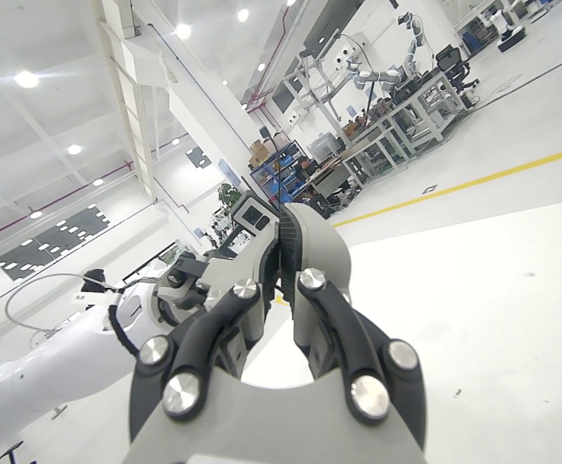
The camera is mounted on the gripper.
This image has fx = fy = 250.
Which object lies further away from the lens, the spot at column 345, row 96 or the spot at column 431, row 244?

The spot at column 345, row 96

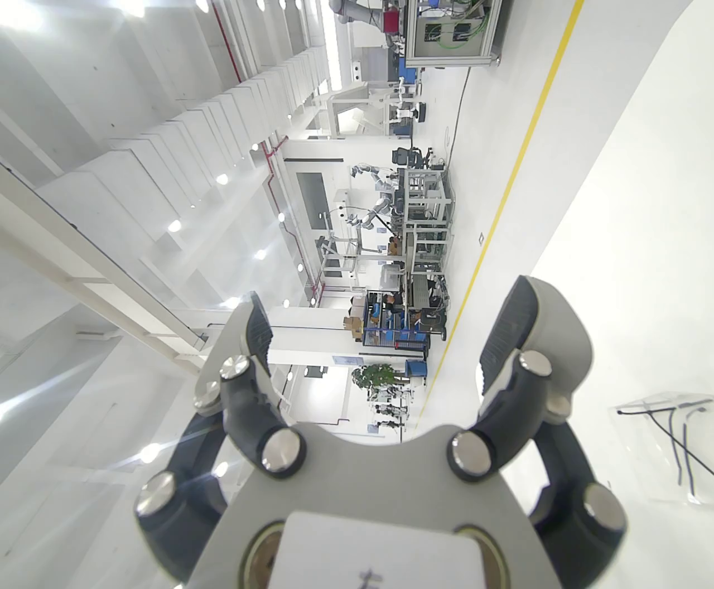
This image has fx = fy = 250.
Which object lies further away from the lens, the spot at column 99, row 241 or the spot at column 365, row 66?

The spot at column 365, row 66

